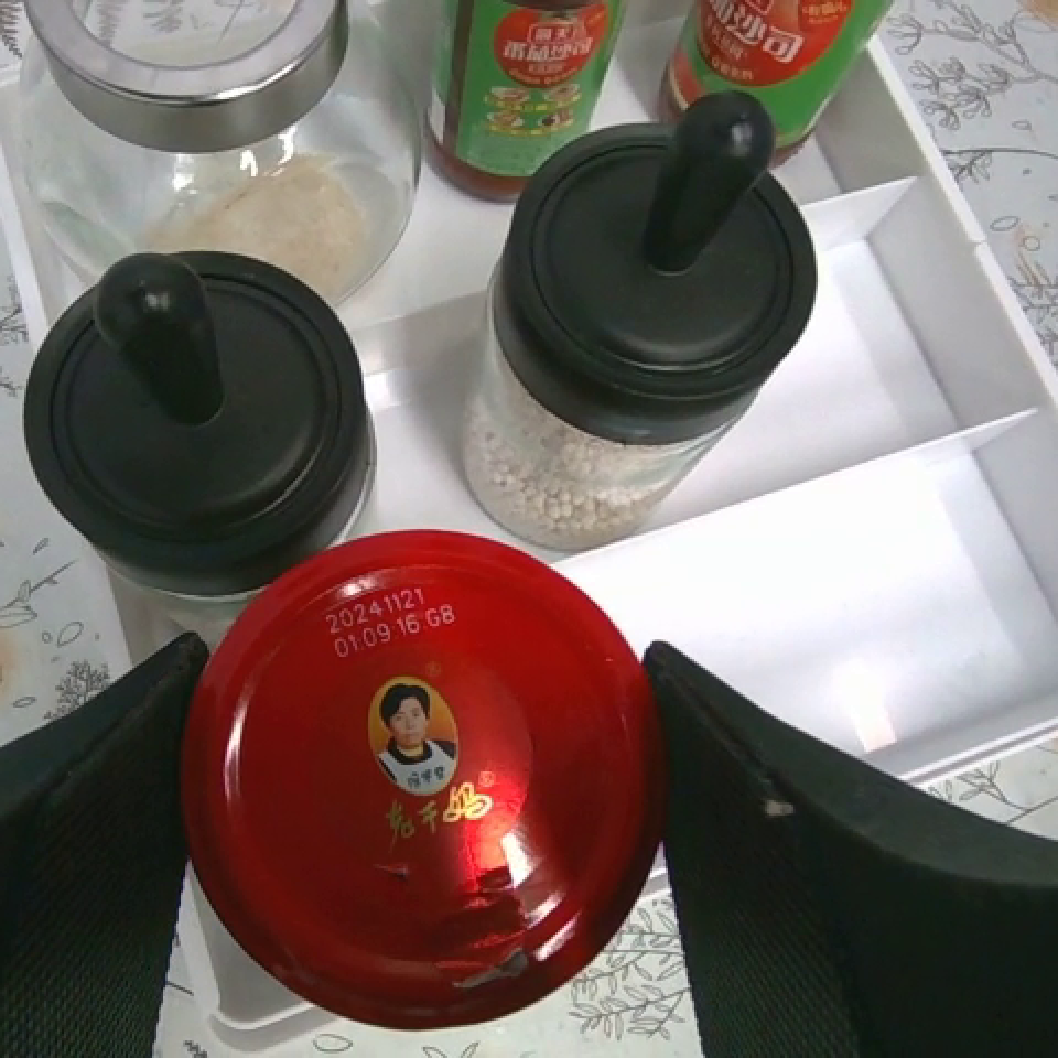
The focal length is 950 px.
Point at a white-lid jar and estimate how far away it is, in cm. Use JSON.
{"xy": [223, 137], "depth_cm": 20.4}
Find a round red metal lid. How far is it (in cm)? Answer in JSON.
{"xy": [424, 743], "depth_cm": 12.4}
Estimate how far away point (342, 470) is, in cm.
17.5
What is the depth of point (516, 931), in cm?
11.9
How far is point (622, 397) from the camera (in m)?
0.182
